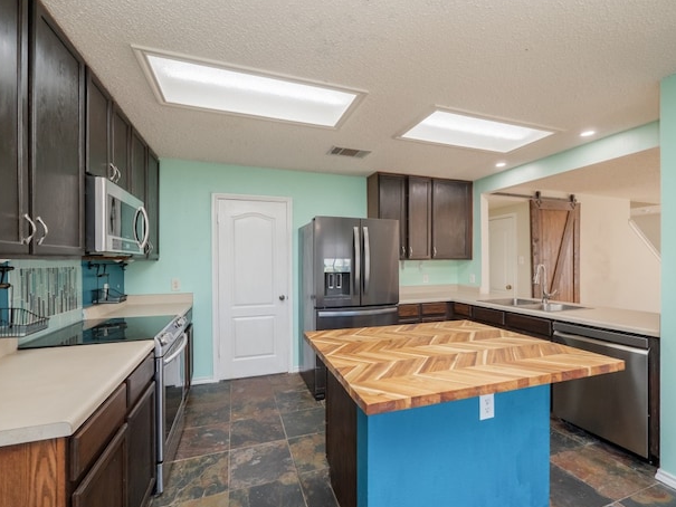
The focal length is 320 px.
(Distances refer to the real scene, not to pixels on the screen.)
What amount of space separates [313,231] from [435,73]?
174cm

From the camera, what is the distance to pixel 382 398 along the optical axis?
0.98m

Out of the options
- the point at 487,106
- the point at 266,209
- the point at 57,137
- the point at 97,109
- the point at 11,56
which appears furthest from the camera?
the point at 266,209

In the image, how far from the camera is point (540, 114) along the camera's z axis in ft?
7.43

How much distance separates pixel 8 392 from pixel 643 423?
3.26 metres

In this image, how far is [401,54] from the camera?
1.60m

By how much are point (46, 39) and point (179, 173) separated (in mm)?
2106

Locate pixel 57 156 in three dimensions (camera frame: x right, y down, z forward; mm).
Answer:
(-1217, -419, 1392)

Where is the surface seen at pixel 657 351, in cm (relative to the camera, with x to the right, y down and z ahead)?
(198, 61, 193)

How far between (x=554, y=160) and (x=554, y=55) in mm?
1828

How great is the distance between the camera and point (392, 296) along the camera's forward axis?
3.33m

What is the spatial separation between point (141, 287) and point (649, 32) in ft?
13.5

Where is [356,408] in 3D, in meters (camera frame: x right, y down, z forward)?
(0.08, 0.68, 1.38)

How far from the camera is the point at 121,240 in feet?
6.15

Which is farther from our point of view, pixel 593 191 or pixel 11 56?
pixel 593 191

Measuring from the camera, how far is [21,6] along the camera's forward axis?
3.91 ft

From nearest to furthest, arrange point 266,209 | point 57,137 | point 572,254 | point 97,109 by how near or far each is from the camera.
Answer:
point 57,137 → point 97,109 → point 266,209 → point 572,254

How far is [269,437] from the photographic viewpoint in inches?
93.2

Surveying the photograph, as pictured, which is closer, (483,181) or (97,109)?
(97,109)

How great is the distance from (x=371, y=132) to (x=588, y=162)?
199 cm

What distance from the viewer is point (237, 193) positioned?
3535 millimetres

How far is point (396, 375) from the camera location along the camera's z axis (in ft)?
3.86
